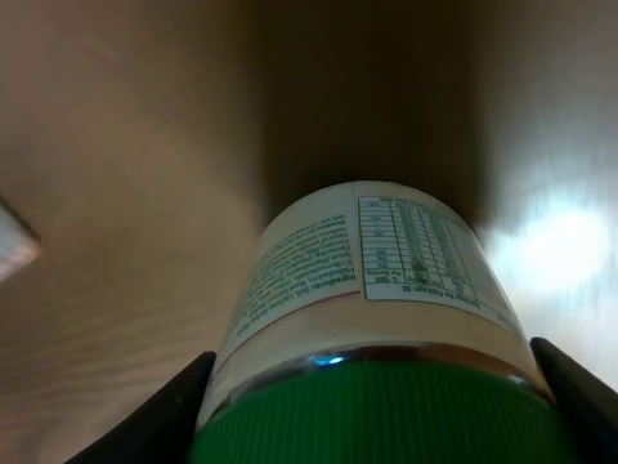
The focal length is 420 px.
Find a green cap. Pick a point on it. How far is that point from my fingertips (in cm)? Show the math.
Where the fingertips would meet: pixel (366, 383), depth ≈ 9.5 cm
Green cap: pixel (380, 411), depth ≈ 5.2 cm
Ahead = object depth - fingertip depth = 5.2 - 9.5 = -4.3 cm
Right of the fingertips ≈ 0.2 cm
Down from the fingertips ≈ -1.2 cm
Straight-line distance = sqrt(ahead^2 + right^2 + down^2) = sqrt((-4.3)^2 + 0.2^2 + (-1.2)^2) = 4.5 cm
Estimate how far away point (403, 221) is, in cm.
8.7
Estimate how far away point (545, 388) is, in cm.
7.0
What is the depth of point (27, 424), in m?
0.233
